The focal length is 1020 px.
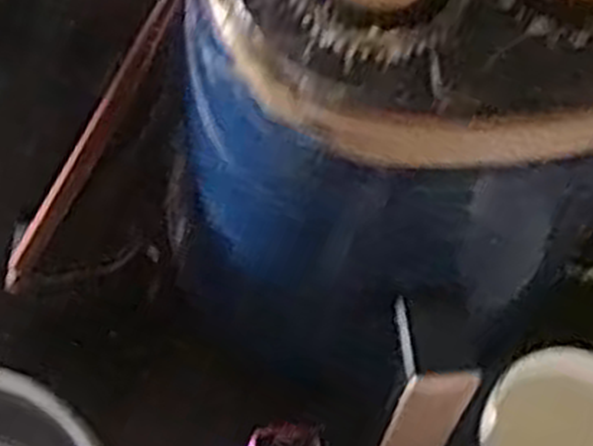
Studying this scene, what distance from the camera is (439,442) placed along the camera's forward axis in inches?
21.87

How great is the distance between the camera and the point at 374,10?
1.337 ft

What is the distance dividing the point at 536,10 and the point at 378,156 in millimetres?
82

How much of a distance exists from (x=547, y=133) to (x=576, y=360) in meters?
0.203

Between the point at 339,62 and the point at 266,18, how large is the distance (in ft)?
0.109

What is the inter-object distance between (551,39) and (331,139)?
92 mm

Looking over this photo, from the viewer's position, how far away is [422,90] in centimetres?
40.2

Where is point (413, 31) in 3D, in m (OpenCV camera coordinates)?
(0.044, -0.073, 0.407)

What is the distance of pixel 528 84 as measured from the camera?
40.6 centimetres

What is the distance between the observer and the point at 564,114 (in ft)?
1.346

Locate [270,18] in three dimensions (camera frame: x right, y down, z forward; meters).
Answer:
(-0.011, -0.079, 0.403)

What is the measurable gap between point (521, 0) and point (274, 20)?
9.6 cm

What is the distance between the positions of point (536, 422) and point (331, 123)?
259mm

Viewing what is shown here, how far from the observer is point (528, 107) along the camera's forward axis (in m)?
0.406

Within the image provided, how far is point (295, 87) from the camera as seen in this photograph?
0.399 meters

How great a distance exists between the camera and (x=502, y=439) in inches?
22.81

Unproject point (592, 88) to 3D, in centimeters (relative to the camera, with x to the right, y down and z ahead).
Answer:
(11.2, -5.0, 40.9)

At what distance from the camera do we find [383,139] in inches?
15.90
